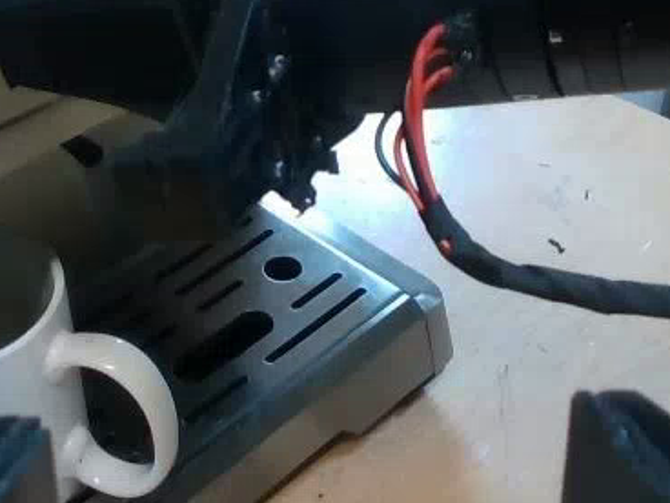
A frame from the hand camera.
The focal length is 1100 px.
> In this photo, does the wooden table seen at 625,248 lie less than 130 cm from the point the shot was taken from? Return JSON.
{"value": true}
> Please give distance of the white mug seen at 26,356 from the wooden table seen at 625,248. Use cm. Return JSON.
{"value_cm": 38.9}
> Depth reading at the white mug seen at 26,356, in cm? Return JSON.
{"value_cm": 36.8}
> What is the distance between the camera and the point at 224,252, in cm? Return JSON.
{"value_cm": 54.5}
